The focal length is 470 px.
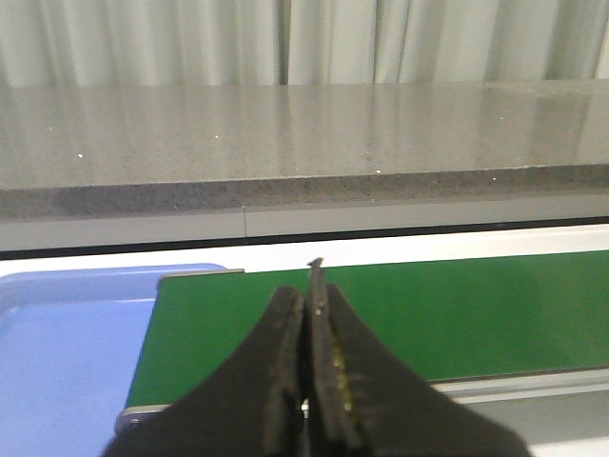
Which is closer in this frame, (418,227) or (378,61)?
(418,227)

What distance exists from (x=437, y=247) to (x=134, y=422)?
1.404ft

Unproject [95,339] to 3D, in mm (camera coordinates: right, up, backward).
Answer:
(-201, -126, -451)

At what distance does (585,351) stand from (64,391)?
1.355 feet

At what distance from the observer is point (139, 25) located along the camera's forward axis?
41.02 inches

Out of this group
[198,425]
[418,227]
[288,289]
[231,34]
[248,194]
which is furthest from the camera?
[231,34]

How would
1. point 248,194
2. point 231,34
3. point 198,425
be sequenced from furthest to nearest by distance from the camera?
point 231,34 → point 248,194 → point 198,425

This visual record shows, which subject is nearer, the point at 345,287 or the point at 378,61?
the point at 345,287

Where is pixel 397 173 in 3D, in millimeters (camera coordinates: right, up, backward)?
(118, 43, -596)

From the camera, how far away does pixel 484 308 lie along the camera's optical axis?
0.388 m

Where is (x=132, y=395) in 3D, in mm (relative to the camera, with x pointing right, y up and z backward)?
(-114, -124, -311)

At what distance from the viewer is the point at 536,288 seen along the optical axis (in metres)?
0.411

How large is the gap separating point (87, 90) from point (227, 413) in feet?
3.754

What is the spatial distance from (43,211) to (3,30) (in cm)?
69.1

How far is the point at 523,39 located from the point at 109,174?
1.058m

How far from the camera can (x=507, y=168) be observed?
60.9 centimetres

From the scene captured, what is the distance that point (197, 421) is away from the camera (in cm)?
6.2

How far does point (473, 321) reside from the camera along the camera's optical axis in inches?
14.76

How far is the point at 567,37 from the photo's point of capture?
3.886 ft

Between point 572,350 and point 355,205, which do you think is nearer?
point 572,350

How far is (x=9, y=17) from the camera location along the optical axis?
1.017 m

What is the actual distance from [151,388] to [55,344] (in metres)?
0.186

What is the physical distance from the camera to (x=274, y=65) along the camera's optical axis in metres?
1.119
